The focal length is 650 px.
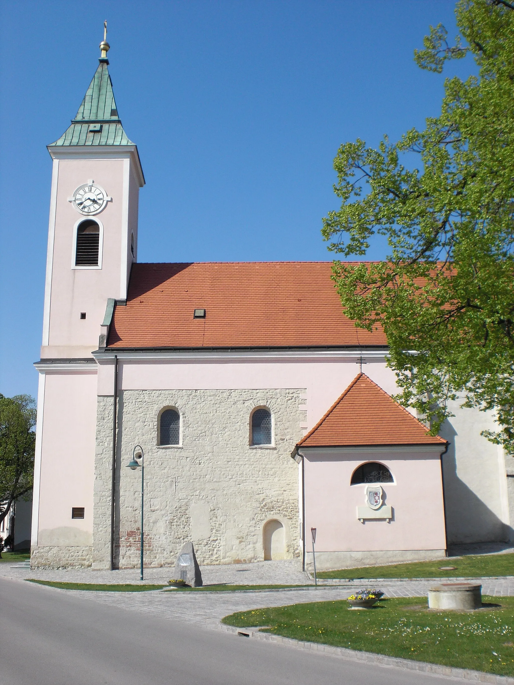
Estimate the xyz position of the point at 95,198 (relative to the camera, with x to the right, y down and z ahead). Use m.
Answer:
(-6.68, -5.96, 26.81)

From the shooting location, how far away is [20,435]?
42.8 m

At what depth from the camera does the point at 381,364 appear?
2412 cm

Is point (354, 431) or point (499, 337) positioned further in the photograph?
point (354, 431)

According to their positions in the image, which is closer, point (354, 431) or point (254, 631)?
point (254, 631)

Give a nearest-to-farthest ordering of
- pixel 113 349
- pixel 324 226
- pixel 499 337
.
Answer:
1. pixel 499 337
2. pixel 324 226
3. pixel 113 349

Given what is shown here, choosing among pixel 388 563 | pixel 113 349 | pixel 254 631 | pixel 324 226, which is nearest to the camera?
pixel 254 631

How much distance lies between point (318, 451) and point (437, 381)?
22.8ft

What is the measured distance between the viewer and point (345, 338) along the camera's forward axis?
24.4 m

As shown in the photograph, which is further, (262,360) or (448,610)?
(262,360)

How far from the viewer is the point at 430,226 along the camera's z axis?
563 inches

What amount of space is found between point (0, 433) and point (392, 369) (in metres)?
33.6

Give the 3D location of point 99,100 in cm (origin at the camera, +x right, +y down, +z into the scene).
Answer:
(-696, -1070, 2862)

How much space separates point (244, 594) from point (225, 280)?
14325 mm

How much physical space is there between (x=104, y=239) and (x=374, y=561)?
16.1 metres

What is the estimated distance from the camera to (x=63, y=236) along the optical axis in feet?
87.0

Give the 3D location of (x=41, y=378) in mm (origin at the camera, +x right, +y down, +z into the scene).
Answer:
(-8261, 1395, 24844)

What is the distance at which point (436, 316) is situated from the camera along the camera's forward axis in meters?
14.4

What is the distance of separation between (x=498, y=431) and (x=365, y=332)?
603cm

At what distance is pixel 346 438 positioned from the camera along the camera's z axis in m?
21.1

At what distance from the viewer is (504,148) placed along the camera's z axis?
43.0 ft

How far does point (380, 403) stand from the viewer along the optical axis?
22391mm

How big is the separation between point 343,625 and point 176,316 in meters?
16.4
